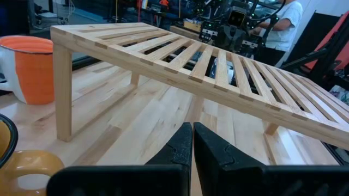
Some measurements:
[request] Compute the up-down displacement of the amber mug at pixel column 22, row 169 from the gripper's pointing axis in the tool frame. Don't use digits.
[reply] down seven centimetres
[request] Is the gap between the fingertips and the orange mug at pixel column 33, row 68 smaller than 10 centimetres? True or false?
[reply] false
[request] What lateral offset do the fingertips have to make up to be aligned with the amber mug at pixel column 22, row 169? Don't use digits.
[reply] left sixteen centimetres
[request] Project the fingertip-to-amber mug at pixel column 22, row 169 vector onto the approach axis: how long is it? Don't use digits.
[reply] four centimetres
